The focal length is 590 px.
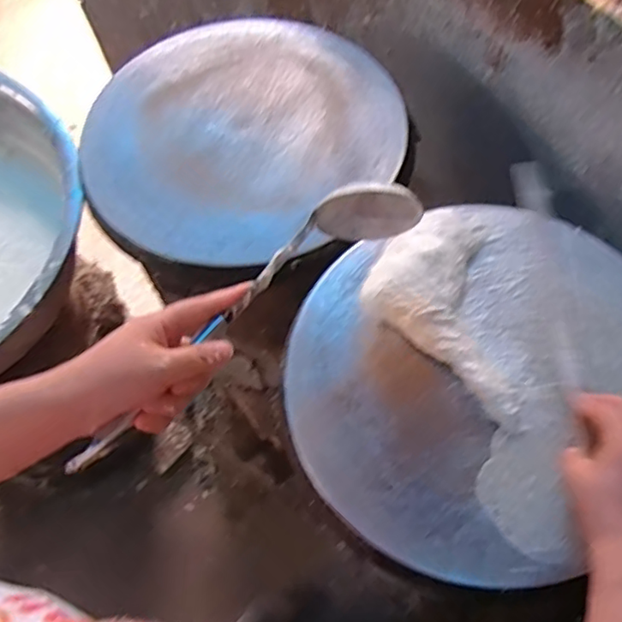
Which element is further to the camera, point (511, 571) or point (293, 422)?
point (293, 422)

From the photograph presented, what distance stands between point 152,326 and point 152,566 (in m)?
1.134

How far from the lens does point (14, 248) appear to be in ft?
3.057

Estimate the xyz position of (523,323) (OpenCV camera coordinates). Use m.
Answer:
(0.206, 0.012, 0.544)

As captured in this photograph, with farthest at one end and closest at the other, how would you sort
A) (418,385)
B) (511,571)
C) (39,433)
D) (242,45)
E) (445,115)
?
(445,115)
(242,45)
(418,385)
(511,571)
(39,433)

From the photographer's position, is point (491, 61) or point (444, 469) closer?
point (444, 469)

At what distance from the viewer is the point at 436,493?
19.08 inches

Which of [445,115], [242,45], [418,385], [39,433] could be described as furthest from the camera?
[445,115]

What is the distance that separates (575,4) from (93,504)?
137.2 centimetres

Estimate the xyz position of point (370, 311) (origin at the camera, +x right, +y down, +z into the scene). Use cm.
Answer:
(6.1, 0.1, 57.5)

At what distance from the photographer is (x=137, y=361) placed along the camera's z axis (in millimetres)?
399

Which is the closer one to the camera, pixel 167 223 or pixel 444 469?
pixel 444 469

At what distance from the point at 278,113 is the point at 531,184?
12.09 inches

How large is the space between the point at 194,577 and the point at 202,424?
1.379ft

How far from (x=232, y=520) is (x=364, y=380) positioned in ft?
3.110

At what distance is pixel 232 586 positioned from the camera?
1292 mm

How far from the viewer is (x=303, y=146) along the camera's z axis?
69.0 cm

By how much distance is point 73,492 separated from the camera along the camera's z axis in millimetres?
1415

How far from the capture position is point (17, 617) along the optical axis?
312 mm

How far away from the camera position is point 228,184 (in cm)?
67.7

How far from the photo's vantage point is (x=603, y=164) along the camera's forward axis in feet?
2.263

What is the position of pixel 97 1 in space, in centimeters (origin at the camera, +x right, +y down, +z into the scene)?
(-35.6, -52.3, 107.1)

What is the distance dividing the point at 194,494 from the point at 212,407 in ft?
1.188
